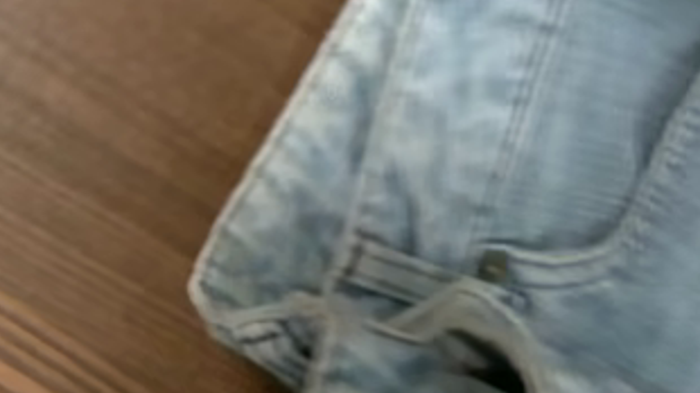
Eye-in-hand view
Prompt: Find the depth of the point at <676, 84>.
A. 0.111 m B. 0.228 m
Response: B.

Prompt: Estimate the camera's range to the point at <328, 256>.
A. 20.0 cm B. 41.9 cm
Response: A.

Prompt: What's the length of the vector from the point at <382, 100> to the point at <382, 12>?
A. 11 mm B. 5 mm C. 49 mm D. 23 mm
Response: D.

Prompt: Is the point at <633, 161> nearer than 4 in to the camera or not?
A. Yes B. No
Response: B.

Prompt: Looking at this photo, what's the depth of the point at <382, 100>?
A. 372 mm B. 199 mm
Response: B.

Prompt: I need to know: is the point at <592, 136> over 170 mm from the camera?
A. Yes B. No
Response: A.

